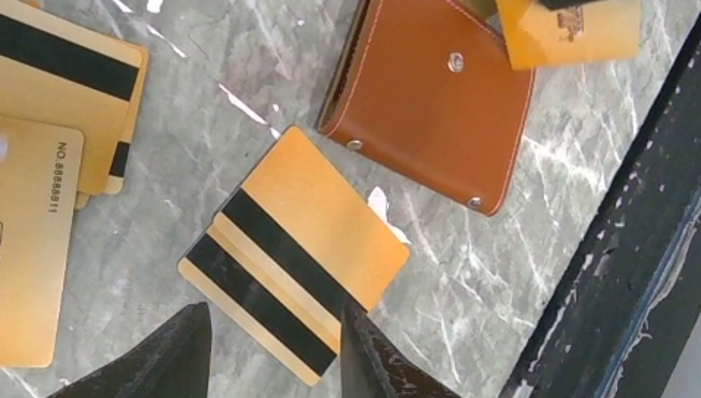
Depth comparison of pixel column 145, row 144 and pixel column 462, row 394: the farther is pixel column 462, row 394.
Measured point to point, pixel column 687, row 77 and pixel column 31, row 204 are 14.9 in apart.
Of pixel column 31, row 204 and pixel column 622, row 356, the more distant from the viewpoint is pixel column 622, row 356.
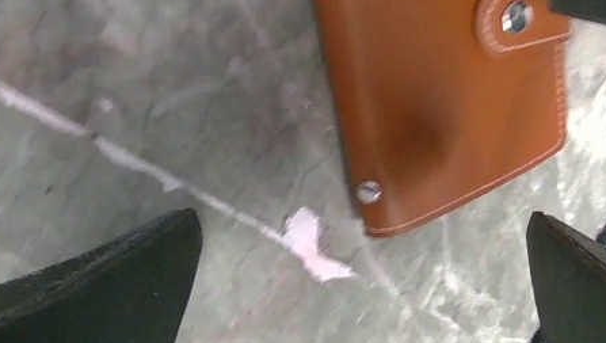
Depth comparison of pixel column 229, row 114 and pixel column 438, row 331: the farther is pixel column 438, row 331.
Measured point to point, pixel column 438, row 331 and pixel column 26, row 259 are 5.5 in apart.
Of pixel column 576, row 172 and pixel column 319, row 294, the more distant from the viewpoint is pixel column 576, row 172.
